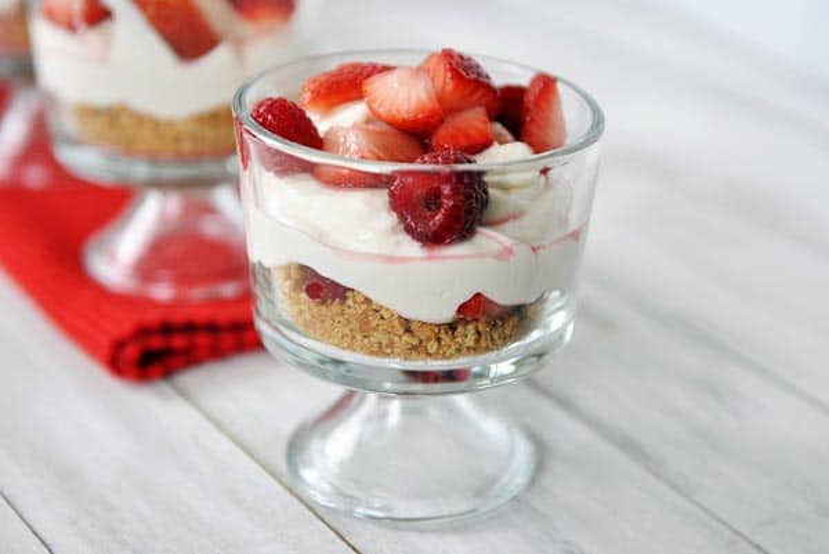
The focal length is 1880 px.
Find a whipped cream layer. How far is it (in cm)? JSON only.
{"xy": [408, 264], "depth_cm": 45.9}
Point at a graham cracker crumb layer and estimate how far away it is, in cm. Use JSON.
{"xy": [390, 326], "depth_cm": 46.9}
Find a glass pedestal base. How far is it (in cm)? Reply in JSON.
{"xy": [409, 457], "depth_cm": 52.3}
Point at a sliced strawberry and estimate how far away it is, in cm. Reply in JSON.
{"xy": [366, 151], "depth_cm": 47.2}
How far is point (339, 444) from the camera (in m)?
0.526
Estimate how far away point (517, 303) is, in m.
0.473
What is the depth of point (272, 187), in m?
0.473
